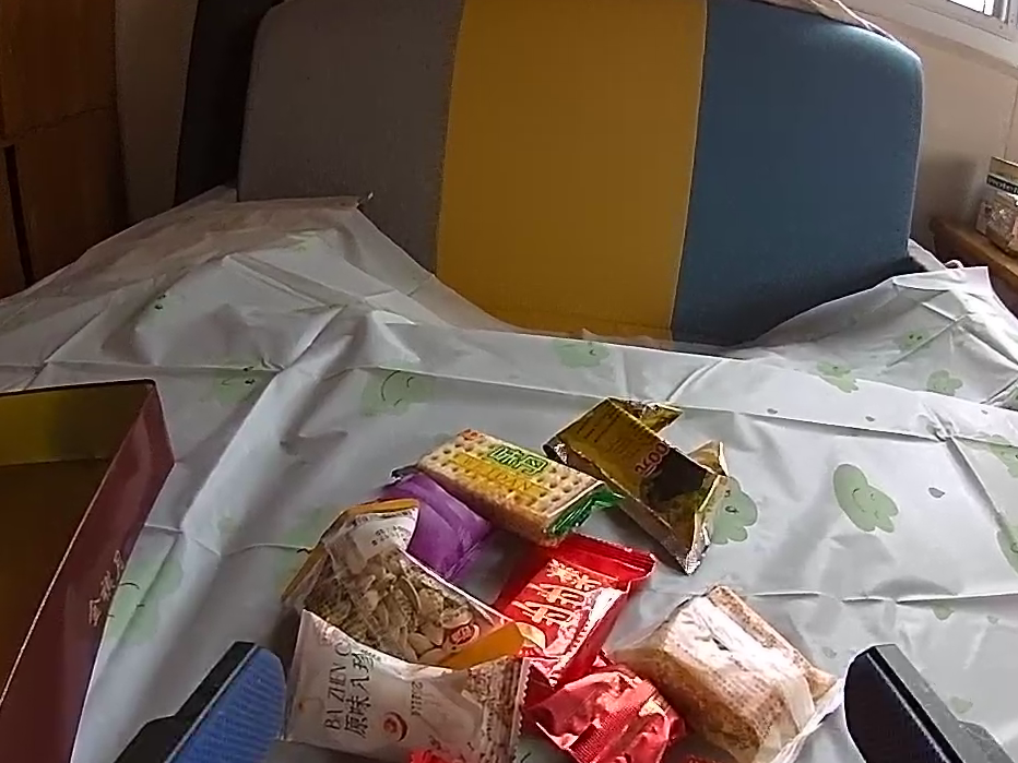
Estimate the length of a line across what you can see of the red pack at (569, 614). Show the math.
Actual size ≈ 5.1 cm
Edges: (513, 577), (605, 638)
Apparent size = sqrt((605 - 513)^2 + (638 - 577)^2) = 110 px
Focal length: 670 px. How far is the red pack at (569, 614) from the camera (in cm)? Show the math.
Distance = focal length * actual size / apparent size = 670 * 5.1 / 110 = 31.1 cm
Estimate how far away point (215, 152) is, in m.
1.053
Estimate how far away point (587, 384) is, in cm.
47.4
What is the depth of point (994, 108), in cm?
108.7
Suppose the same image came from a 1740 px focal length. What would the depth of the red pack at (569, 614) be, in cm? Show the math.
Distance = focal length * actual size / apparent size = 1740 * 5.1 / 110 = 80.7 cm
